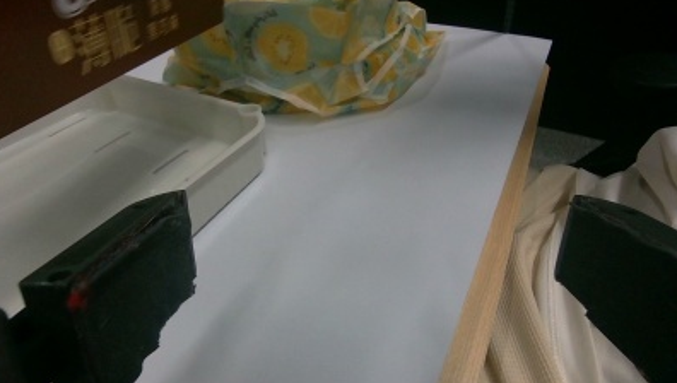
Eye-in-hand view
> How far into the scene is the cream ribbed cloth at (561,330), counting from the camera?
A) 14 centimetres
B) 31 centimetres
C) 45 centimetres
D) 21 centimetres
D)
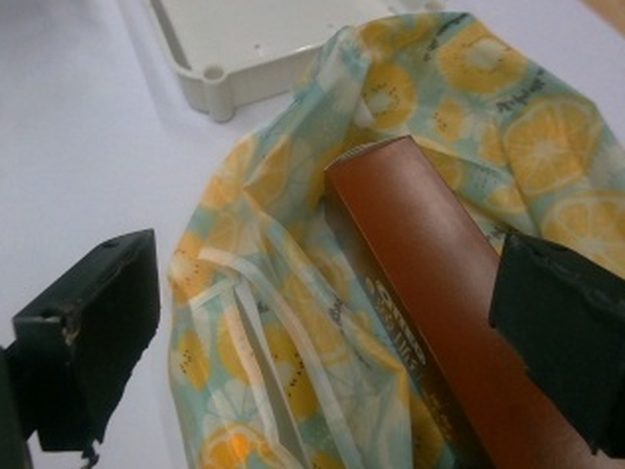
> How far into the scene is the spot at (550,204), counting from the camera?
A) 4 centimetres
B) 13 centimetres
C) 21 centimetres
D) 7 centimetres
C)
